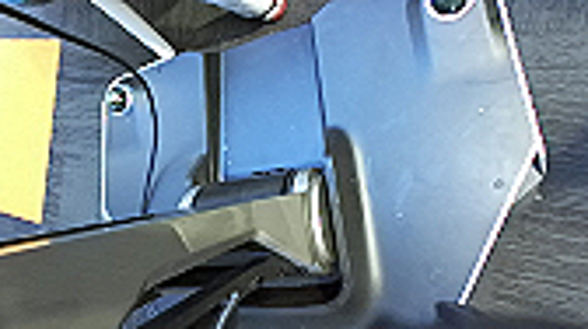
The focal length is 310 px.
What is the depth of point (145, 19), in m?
0.893
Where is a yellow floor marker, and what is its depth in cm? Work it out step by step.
Pixel: (29, 54)
Edge pixels: (29, 40), (29, 218)
Apparent size = 218 - 40 = 178 px
Real size ≈ 60.5 cm
Depth = focal length · real size / apparent size = 310 · 60.5 / 178 = 105.4 cm
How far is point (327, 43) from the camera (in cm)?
44.0
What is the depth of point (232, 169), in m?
0.496
